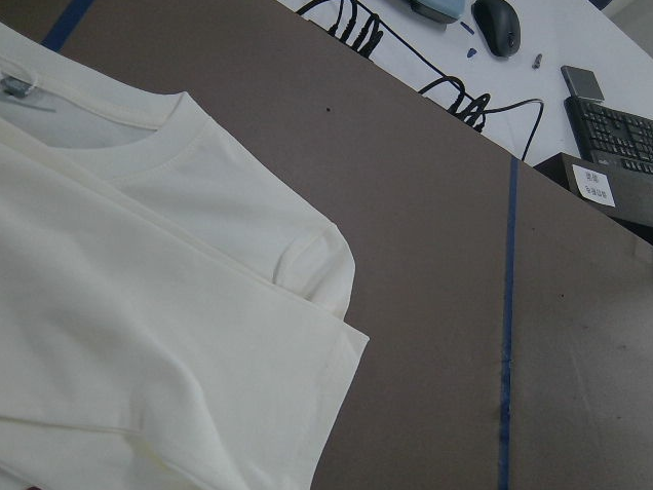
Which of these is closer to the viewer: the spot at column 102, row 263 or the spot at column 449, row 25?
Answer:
The spot at column 102, row 263.
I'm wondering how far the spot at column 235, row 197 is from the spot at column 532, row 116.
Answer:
23.6 inches.
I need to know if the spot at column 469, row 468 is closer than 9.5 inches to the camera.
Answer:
No.
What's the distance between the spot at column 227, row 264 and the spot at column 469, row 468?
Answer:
9.0 inches.
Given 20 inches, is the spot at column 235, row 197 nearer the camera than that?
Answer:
Yes.
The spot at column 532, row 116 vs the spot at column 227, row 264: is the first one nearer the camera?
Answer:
No.
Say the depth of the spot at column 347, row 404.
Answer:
12.4 inches.
